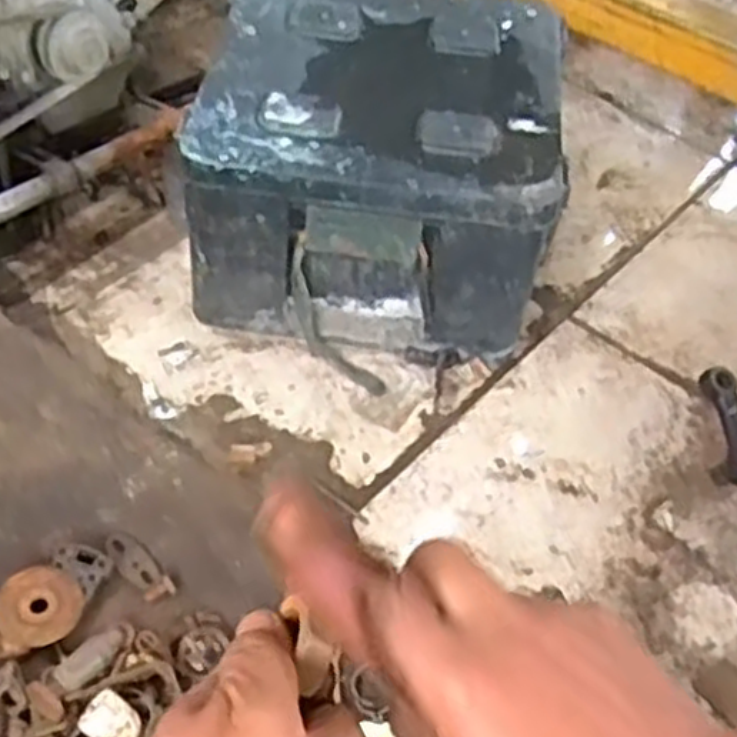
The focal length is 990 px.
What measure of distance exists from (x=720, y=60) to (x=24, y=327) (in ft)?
2.807

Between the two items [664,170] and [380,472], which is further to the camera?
[664,170]

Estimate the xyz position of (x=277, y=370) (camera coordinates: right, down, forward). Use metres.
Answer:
(-0.095, 0.002, 1.037)

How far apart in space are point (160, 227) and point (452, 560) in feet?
2.896

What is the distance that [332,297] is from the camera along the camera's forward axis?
1.046 meters

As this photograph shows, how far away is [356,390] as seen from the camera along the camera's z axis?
102.7cm

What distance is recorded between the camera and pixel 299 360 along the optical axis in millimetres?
1048

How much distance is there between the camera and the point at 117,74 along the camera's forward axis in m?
1.088

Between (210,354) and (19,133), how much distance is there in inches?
12.03

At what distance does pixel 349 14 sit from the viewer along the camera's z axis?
106.0 cm

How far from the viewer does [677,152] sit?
51.99 inches

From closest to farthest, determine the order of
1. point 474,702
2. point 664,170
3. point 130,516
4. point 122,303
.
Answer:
1. point 474,702
2. point 130,516
3. point 122,303
4. point 664,170

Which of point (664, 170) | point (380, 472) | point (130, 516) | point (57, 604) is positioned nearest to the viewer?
point (57, 604)

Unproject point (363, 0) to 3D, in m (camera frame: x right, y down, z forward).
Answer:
(-0.006, -0.391, 1.073)

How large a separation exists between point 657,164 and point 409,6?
0.414 meters

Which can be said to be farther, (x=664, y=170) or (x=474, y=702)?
(x=664, y=170)

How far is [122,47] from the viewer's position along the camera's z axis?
1.061 m

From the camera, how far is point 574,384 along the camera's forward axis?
105.4 centimetres

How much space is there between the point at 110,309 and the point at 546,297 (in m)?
0.485

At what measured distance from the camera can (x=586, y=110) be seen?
133.0 centimetres

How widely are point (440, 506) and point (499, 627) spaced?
639 millimetres

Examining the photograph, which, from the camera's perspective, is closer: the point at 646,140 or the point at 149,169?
the point at 149,169

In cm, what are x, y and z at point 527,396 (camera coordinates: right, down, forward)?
(16.5, 2.9, 103.8)
